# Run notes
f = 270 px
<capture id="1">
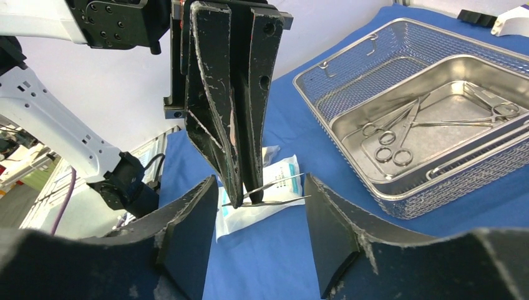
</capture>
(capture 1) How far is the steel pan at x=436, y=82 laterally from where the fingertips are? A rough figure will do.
Just about 0.28 m to the right.
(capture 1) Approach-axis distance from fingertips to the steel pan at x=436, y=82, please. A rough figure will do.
Looks like 0.28 m.
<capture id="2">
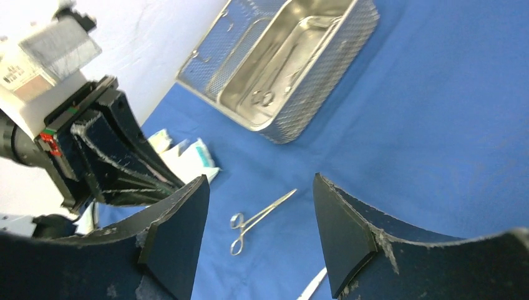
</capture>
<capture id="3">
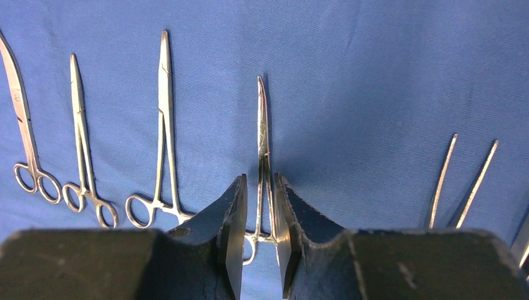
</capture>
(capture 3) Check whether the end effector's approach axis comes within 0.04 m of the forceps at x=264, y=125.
Yes
